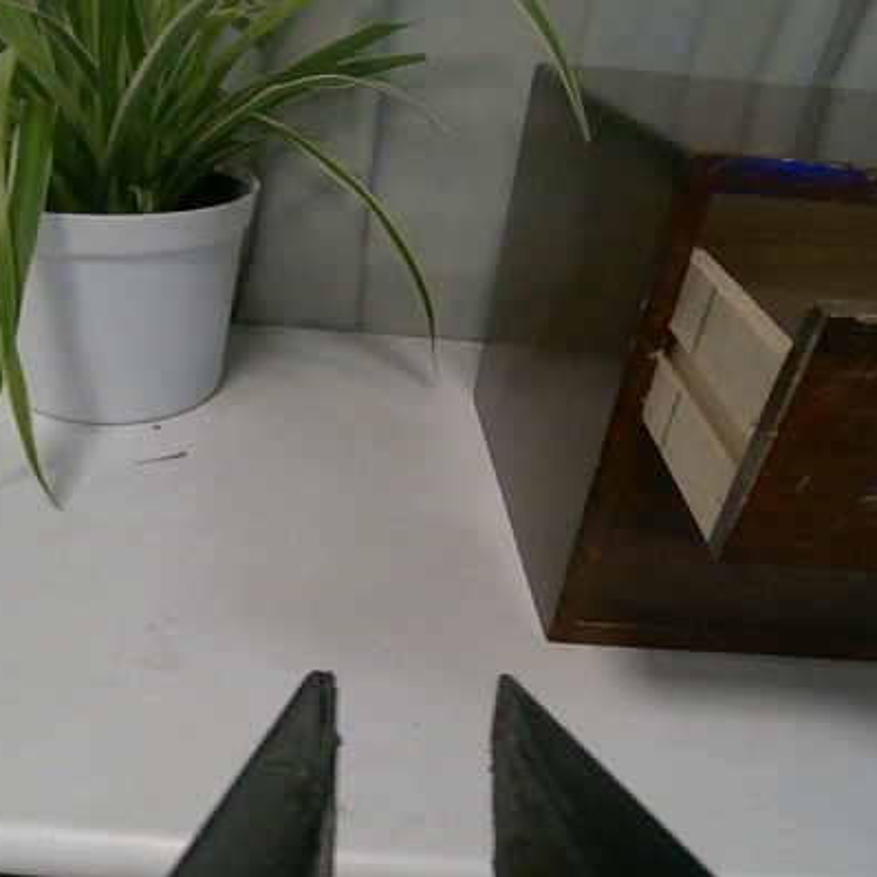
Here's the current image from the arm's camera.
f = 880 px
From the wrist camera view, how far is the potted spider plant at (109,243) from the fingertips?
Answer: ~432 mm.
